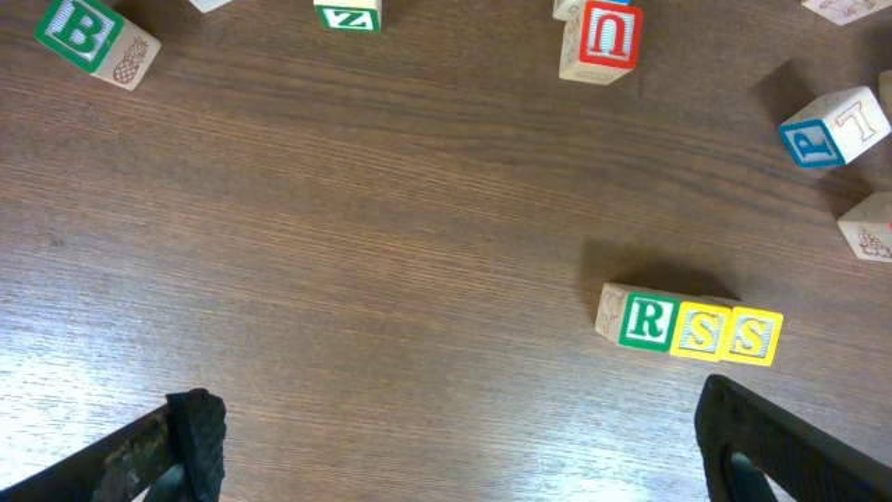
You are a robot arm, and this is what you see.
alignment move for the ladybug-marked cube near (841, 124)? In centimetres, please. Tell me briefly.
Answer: 21.2 cm to the right and 2.8 cm up, roughly.
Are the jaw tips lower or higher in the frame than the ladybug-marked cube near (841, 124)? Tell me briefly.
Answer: The jaw tips are lower in the frame.
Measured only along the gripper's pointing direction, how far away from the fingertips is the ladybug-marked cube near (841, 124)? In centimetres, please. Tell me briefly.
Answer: Around 17.5 cm forward.
